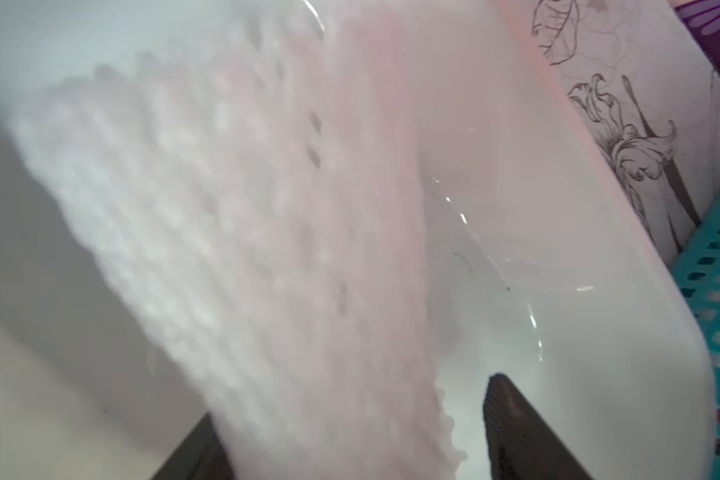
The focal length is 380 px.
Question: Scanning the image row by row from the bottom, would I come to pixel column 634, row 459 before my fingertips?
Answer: Yes.

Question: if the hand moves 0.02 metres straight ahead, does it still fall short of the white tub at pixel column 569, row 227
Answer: Yes.

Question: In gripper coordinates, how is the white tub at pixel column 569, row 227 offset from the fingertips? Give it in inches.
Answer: Right: 2.5 inches, then up: 0.9 inches, then forward: 1.6 inches.

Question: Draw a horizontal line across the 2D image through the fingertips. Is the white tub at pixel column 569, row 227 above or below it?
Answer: Above.

